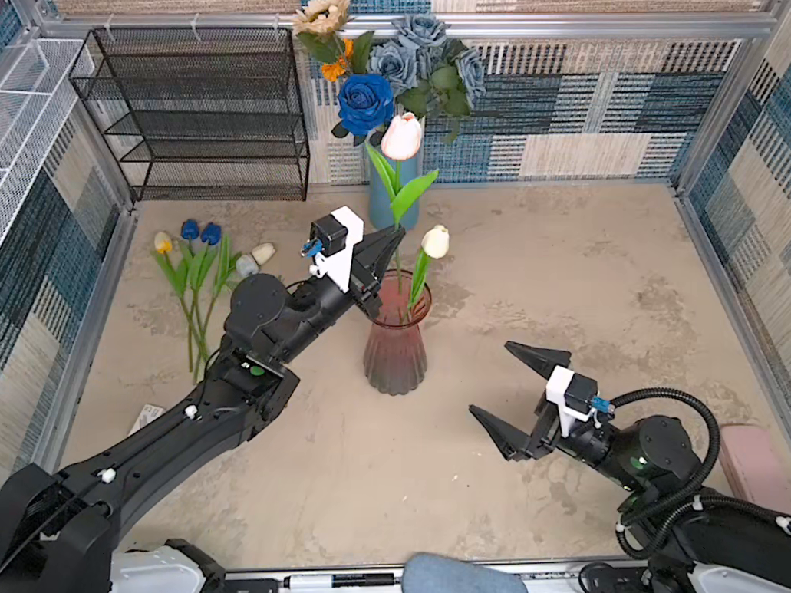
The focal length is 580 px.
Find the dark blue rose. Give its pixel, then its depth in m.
(367, 101), 0.717 m
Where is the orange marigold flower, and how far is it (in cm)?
(335, 71), 96.0 cm
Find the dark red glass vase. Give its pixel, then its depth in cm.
(394, 361), 99.9 cm
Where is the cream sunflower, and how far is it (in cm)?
(318, 23), 86.8 cm
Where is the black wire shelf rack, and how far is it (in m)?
(186, 113), 1.128 m
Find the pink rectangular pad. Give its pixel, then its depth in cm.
(756, 467), 84.1 cm
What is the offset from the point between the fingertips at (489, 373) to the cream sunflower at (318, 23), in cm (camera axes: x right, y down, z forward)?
-23.1, -49.2, 14.1
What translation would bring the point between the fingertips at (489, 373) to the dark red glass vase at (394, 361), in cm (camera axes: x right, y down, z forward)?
-11.4, 3.9, 27.1
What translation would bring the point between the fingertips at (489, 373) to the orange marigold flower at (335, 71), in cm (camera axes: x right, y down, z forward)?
-21.2, -44.6, 23.2
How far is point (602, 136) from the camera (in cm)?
121.0
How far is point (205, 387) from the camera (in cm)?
57.9
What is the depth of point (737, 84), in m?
1.084
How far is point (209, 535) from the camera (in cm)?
80.9
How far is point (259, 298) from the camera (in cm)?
57.4
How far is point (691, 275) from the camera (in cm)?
110.2
